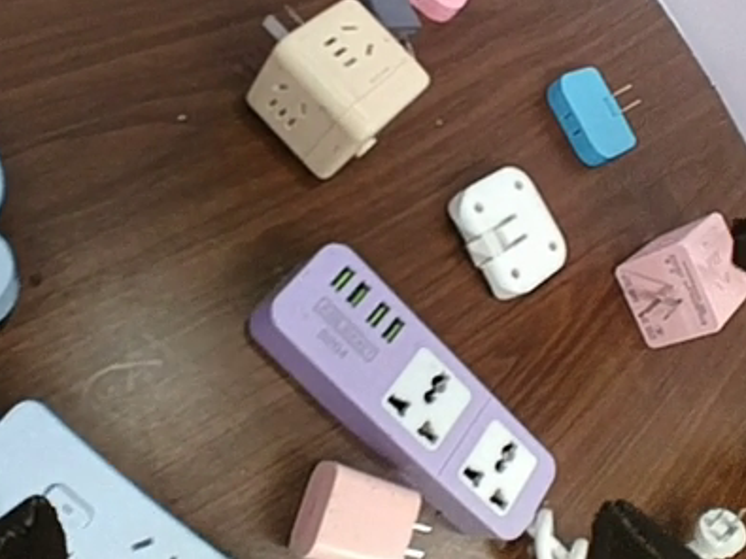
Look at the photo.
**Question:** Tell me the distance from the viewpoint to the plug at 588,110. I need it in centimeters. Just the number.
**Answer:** 39.9

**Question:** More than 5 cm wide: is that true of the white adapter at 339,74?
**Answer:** yes

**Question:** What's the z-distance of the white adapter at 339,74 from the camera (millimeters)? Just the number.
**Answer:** 269

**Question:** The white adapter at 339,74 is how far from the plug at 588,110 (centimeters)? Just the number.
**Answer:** 21.6

